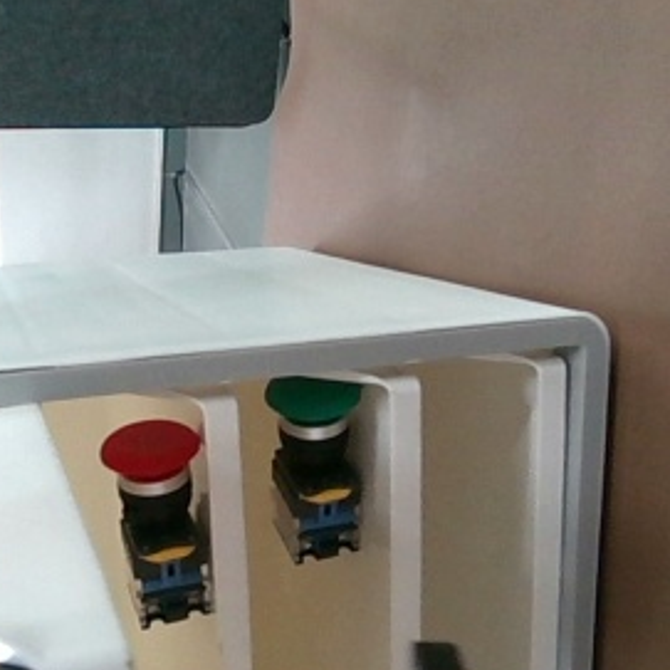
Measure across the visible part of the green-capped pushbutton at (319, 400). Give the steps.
Real size ~ 3.6 cm
Edges: (268, 400), (359, 400)
Apparent size = 359 - 268 = 91 px
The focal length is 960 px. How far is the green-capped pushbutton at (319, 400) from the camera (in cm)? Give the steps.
Depth = focal length * real size / apparent size = 960 * 3.6 / 91 = 38.0 cm
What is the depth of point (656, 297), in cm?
35.0
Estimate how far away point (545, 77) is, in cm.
40.4
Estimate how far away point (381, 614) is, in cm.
37.2
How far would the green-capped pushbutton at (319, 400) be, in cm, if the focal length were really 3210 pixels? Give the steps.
Depth = focal length * real size / apparent size = 3210 * 3.6 / 91 = 127.0 cm
